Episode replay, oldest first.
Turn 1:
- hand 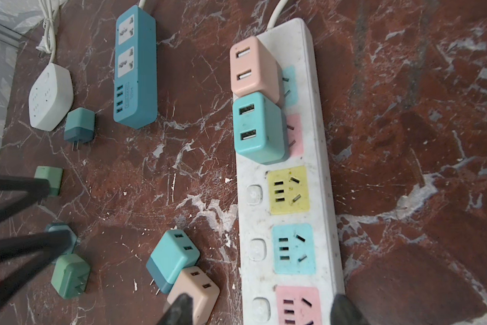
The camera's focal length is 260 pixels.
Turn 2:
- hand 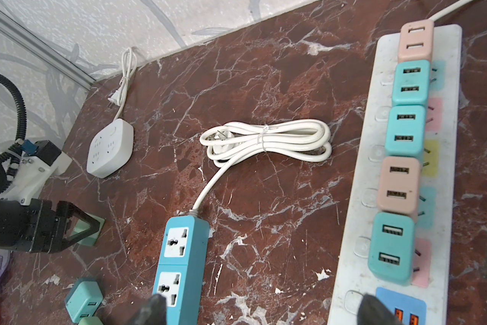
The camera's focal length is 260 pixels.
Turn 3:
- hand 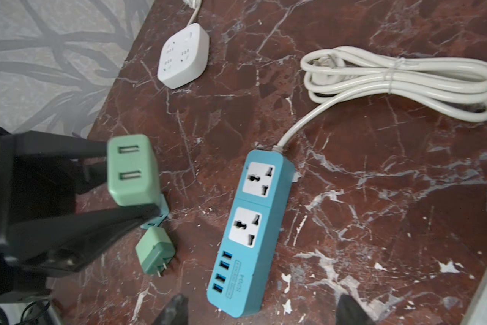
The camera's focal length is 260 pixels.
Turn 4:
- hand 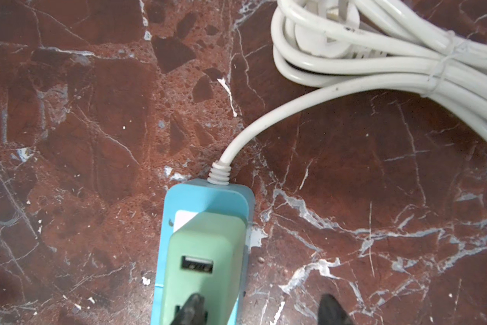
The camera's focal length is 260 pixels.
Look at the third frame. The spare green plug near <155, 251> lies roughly 28.1 centimeters from the fingertips.
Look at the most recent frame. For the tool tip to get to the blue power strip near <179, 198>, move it 4.3 centimeters to the left, 0.3 centimeters up and 6.0 centimeters forward.
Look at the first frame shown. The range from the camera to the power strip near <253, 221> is 21.8 centimeters.
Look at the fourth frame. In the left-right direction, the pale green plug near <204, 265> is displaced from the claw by 2.0 centimeters to the left.
